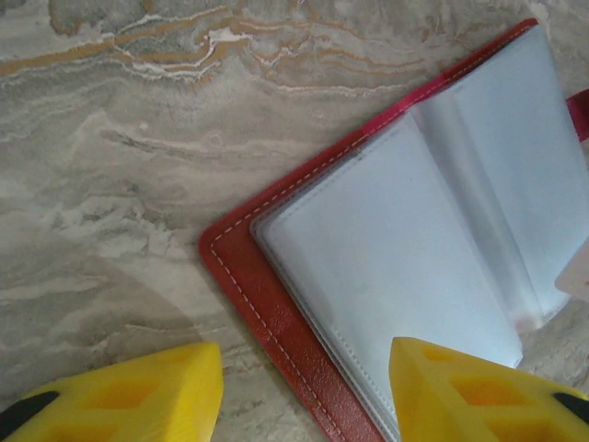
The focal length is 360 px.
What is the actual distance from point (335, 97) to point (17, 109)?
3.10 inches

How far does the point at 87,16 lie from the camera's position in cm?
7.9

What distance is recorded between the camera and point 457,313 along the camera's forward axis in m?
0.116

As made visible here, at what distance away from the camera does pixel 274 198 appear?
9.8 cm

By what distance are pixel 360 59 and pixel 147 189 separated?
7.5cm

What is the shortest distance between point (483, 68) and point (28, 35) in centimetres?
12.4

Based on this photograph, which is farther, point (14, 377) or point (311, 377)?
point (311, 377)

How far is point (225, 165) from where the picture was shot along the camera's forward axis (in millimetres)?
94

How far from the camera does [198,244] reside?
0.090 m

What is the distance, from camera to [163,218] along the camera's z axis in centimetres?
8.7

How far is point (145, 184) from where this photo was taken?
8.5 cm

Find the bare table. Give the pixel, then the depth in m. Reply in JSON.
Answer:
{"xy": [138, 184], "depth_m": 0.085}

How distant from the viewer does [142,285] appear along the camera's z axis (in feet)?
0.280

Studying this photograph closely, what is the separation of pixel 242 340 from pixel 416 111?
0.088 metres

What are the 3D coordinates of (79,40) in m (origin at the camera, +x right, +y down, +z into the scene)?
(-0.048, -0.040, 0.078)

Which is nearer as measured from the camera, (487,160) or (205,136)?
(205,136)

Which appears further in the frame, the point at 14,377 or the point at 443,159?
the point at 443,159

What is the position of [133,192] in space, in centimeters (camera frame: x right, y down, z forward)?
(-3.9, -0.7, 8.4)
